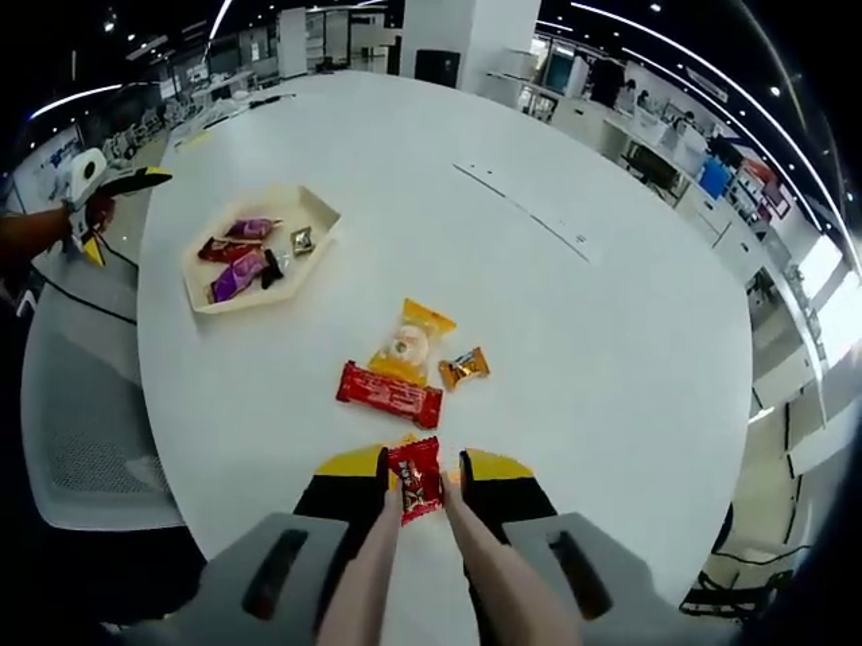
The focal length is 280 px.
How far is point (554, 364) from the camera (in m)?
0.26
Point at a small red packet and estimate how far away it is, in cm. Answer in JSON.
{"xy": [416, 481], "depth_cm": 12.2}
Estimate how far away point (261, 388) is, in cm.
22.2
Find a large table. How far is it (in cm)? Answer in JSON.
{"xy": [566, 350], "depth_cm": 27.1}
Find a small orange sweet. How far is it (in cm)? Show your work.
Position in the image: (463, 366)
Endpoints: (442, 377), (485, 360)
Span in pixels = sqrt((485 - 442)**2 + (377 - 360)**2) = 46 px
True span ~ 4.2 cm
Distance from the camera = focal length * true span / span in pixels = 280 * 4.2 / 46 = 25.6 cm
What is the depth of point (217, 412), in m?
0.20
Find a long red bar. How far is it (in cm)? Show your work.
Position in the image: (389, 396)
Endpoints: (341, 380), (439, 411)
Span in pixels = sqrt((439 - 341)**2 + (411 - 380)**2) = 103 px
True span ~ 8.4 cm
Distance from the camera = focal length * true span / span in pixels = 280 * 8.4 / 103 = 22.8 cm
